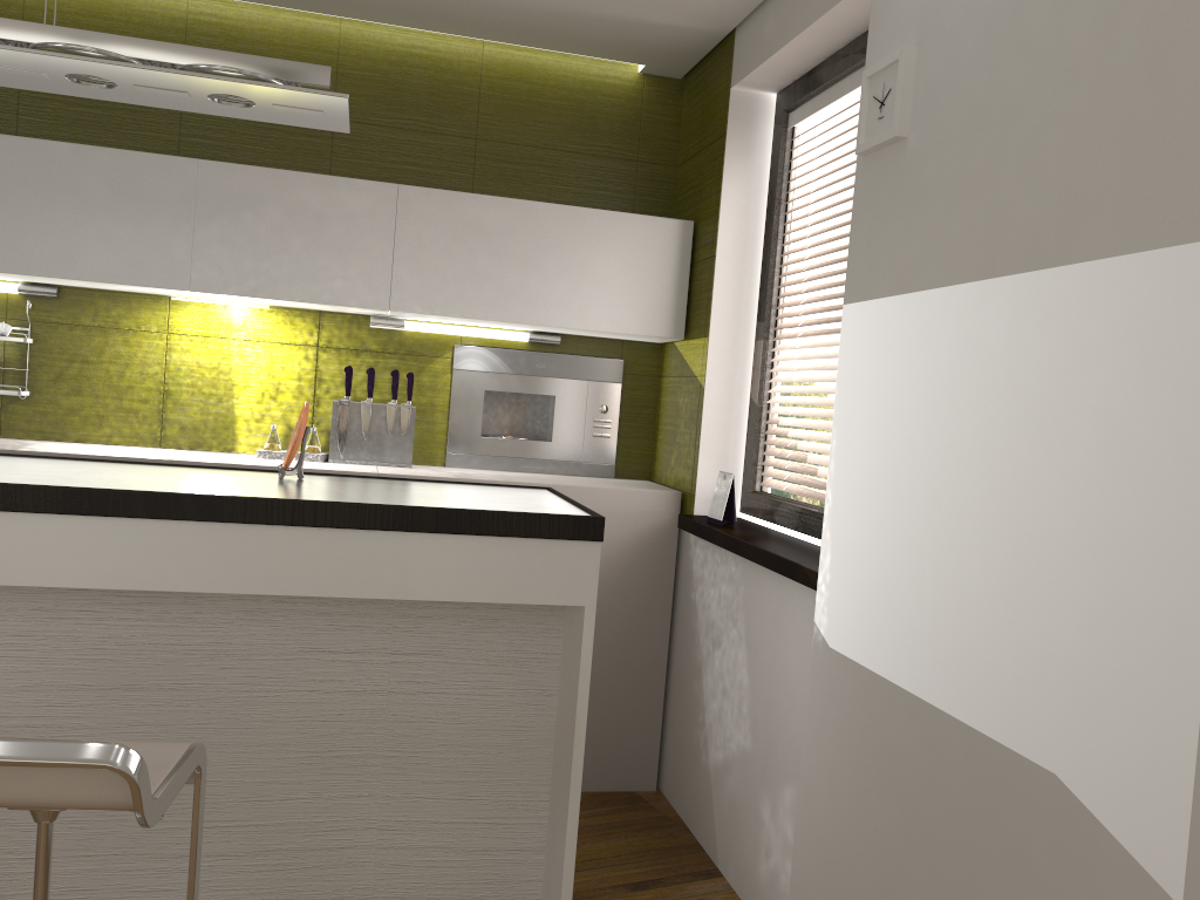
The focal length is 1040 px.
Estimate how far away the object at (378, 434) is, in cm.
378.4
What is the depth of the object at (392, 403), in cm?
375.3
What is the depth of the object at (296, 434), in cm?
256.2
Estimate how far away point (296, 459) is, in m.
2.53
